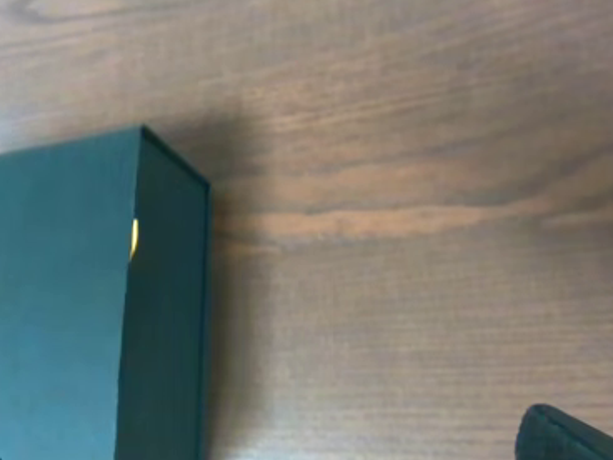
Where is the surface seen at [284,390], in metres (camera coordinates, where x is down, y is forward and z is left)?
(0.087, 0.291, 0.013)

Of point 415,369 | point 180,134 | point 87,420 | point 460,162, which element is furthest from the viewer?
point 180,134

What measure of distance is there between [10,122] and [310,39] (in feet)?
0.826

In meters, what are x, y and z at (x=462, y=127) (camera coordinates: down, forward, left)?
(-0.056, 0.311, -0.085)

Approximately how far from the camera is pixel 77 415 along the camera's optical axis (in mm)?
226

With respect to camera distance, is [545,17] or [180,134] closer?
[545,17]

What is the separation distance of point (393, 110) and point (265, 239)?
10.6cm

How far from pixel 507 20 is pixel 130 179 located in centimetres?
22.9

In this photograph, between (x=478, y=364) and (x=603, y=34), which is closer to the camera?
(x=478, y=364)

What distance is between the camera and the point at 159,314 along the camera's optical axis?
26.4 centimetres

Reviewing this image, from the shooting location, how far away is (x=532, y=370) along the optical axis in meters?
0.263

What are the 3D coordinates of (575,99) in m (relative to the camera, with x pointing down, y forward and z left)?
(-0.068, 0.299, -0.138)

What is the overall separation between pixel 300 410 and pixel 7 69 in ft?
1.236

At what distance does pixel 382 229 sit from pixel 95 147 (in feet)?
0.524

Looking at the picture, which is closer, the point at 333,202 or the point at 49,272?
the point at 49,272

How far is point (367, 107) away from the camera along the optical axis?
33.1 centimetres

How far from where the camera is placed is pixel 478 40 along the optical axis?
32.5 cm

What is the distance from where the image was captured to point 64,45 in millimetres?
427

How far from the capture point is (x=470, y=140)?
1.007ft

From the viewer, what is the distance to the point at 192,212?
1.027 feet

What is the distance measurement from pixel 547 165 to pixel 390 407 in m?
0.147

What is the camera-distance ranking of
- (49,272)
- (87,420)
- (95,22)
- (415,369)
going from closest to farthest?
1. (87,420)
2. (49,272)
3. (415,369)
4. (95,22)

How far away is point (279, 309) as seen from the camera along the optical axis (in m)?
0.307
